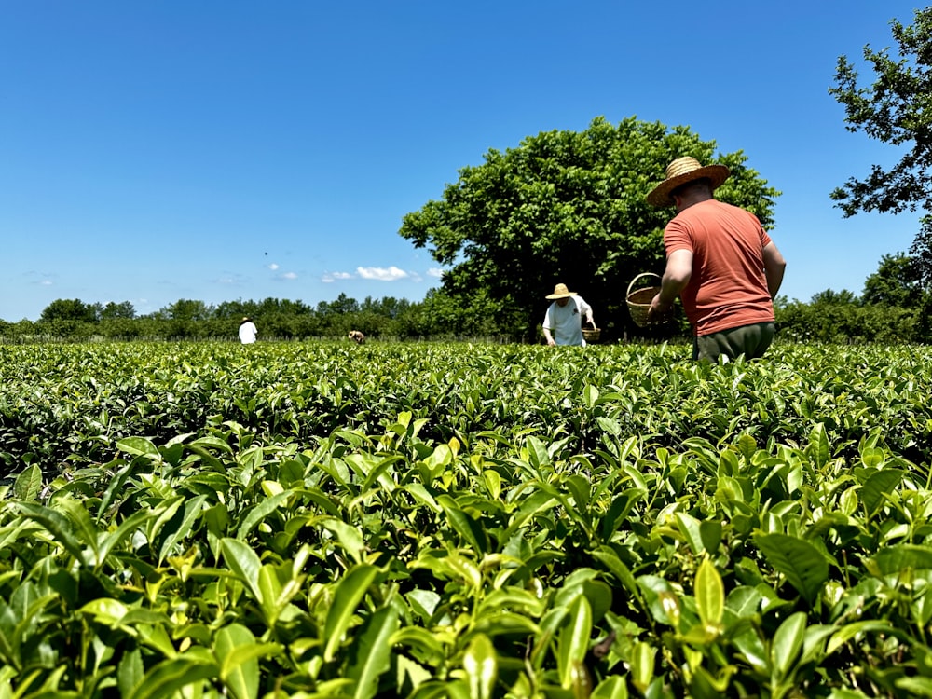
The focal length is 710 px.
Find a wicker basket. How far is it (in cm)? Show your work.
Pixel: (641, 299)
Endpoints: (637, 324), (647, 272)
Size in the image = sqrt((647 - 637)^2 + (324 - 272)^2) = 53 px
Real size: about 28.4 cm
Depth = focal length * real size / size in the image = 710 * 28.4 / 53 = 380.5 cm
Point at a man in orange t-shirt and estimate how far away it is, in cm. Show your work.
Pixel: (716, 264)
Endpoints: (682, 157), (747, 357)
Size in the image = sqrt((747 - 682)^2 + (357 - 157)^2) = 210 px
Real size: about 89.6 cm
Depth = focal length * real size / size in the image = 710 * 89.6 / 210 = 302.9 cm
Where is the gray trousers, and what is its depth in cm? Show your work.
Pixel: (734, 342)
Endpoints: (692, 350), (775, 331)
Size in the image = sqrt((775 - 692)^2 + (350 - 331)^2) = 85 px
Real size: about 37.2 cm
Depth = focal length * real size / size in the image = 710 * 37.2 / 85 = 310.7 cm
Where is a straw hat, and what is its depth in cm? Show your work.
Pixel: (684, 176)
Endpoints: (647, 196), (723, 165)
Size in the image = sqrt((723 - 647)^2 + (196 - 165)^2) = 82 px
Real size: about 37.7 cm
Depth = focal length * real size / size in the image = 710 * 37.7 / 82 = 326.4 cm
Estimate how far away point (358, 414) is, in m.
2.446
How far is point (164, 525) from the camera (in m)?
1.257
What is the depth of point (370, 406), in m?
2.482
